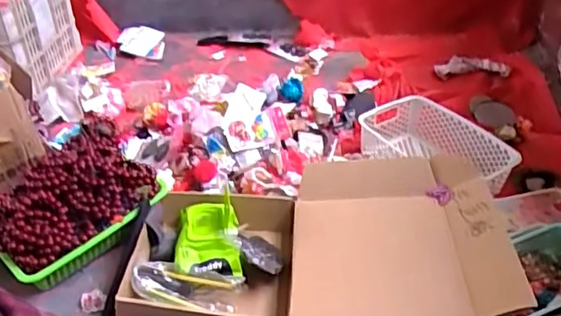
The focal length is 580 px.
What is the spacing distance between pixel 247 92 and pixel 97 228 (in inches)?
19.17

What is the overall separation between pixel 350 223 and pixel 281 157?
9.62 inches

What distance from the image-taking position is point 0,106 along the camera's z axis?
116.1 centimetres

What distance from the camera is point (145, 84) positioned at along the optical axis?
1704 millimetres

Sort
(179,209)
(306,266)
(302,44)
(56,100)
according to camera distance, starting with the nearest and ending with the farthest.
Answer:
(306,266)
(179,209)
(56,100)
(302,44)

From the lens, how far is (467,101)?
147.3cm

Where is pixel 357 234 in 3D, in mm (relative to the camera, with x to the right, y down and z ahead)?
(138, 139, 1070)

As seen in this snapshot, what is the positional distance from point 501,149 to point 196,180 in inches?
25.12

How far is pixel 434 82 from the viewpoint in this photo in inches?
60.72

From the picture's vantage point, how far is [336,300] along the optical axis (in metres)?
0.906

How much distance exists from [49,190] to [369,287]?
0.608 metres

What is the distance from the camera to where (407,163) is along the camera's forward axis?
1100mm

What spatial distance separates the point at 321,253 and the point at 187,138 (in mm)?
449

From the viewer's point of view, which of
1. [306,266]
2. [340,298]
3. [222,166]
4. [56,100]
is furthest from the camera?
[56,100]

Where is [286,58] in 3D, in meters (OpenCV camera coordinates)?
(0.014, -0.298, 1.768)

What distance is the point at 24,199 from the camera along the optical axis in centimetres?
106.1

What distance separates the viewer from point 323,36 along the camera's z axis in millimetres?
1817

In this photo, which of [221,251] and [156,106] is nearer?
[221,251]

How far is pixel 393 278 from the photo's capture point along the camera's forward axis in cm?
92.7

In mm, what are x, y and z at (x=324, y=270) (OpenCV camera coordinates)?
(73, 191, 988)

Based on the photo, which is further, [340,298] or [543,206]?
[543,206]

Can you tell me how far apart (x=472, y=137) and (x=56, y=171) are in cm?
85.7

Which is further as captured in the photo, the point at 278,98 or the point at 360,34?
the point at 360,34
